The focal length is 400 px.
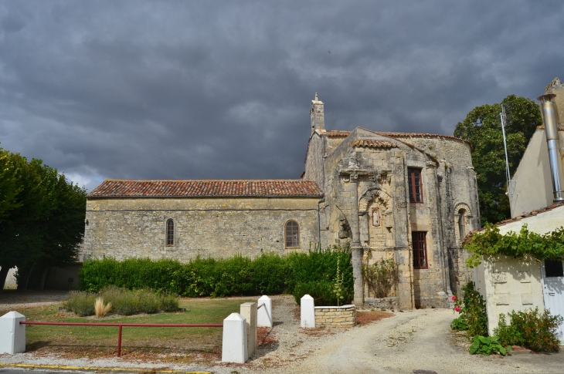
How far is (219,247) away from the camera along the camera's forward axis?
2427 centimetres

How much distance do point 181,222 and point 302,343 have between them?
1546 cm

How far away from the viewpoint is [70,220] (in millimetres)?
27078

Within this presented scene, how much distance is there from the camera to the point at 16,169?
21.0 meters

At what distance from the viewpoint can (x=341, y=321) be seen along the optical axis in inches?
505

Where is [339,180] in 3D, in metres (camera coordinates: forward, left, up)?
(18.44, -2.65, 0.32)

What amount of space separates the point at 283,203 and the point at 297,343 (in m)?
14.7

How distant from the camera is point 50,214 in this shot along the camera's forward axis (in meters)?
25.3

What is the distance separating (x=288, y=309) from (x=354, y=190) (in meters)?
5.94

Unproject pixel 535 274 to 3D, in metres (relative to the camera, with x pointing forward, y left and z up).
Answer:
(9.38, -5.93, -2.06)

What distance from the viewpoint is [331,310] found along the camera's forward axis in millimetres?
12820

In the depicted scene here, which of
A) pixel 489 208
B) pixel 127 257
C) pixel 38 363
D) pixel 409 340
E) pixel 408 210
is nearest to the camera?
pixel 38 363

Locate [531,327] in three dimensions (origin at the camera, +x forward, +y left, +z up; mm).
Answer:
(9000, -5615, -3159)

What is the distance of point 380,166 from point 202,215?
37.7 feet

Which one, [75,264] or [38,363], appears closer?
[38,363]

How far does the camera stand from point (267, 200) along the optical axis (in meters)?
24.9

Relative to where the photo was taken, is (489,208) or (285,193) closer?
(285,193)

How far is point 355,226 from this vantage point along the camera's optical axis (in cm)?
1783

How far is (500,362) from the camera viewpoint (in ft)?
27.8

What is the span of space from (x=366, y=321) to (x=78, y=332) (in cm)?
922

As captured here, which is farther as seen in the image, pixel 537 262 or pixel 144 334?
pixel 144 334

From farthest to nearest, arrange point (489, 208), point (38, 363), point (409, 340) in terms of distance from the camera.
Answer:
point (489, 208) > point (409, 340) > point (38, 363)

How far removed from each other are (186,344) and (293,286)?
12700 millimetres
